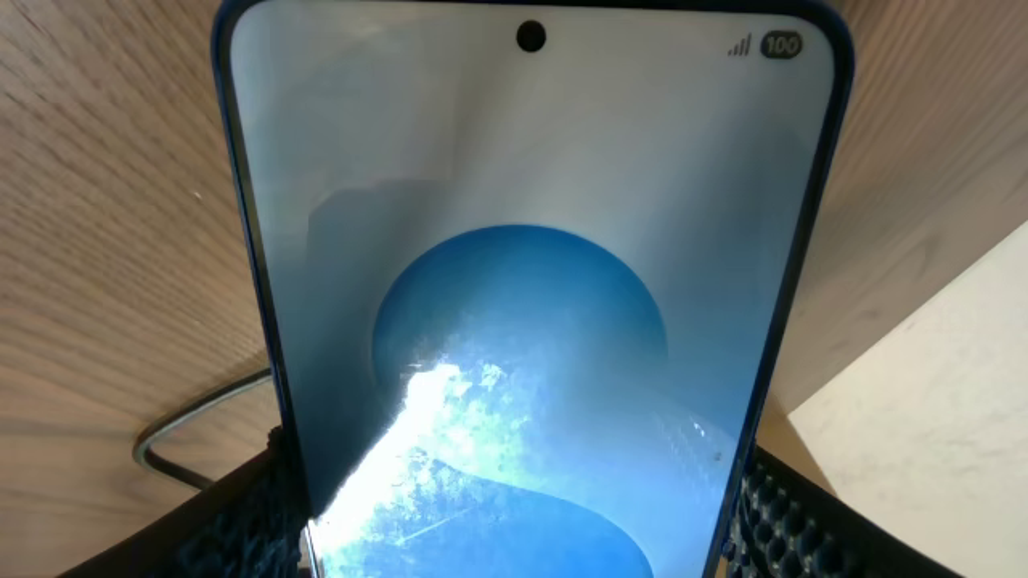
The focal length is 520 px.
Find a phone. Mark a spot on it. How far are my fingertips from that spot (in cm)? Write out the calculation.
Where the fingertips would meet: pixel (513, 474), depth ≈ 9.5 cm
Phone: pixel (530, 169), depth ≈ 6.9 cm
Forward = object depth − fingertip depth = 6.9 − 9.5 = -2.6 cm
Right of the fingertips ≈ 0.3 cm
Down from the fingertips ≈ -5.0 cm
Total distance = √(forward² + right² + down²) = √((-2.6)² + 0.3² + (-5.0)²) = 5.6 cm
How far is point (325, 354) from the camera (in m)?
0.080
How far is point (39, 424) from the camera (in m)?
0.183
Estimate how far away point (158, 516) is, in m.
0.302
